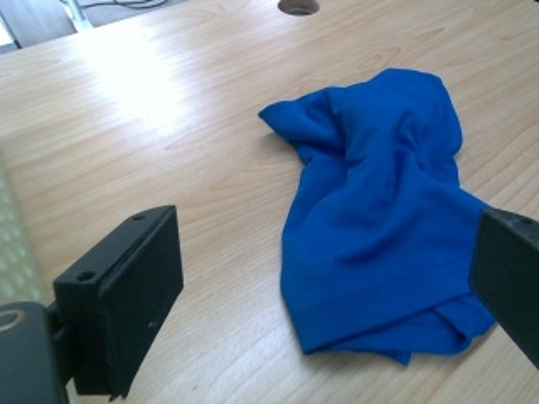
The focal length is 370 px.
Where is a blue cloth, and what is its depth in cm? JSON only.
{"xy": [383, 223], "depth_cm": 20.1}
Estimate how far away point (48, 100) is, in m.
0.307
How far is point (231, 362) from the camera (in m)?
0.185
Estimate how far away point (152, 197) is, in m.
0.247
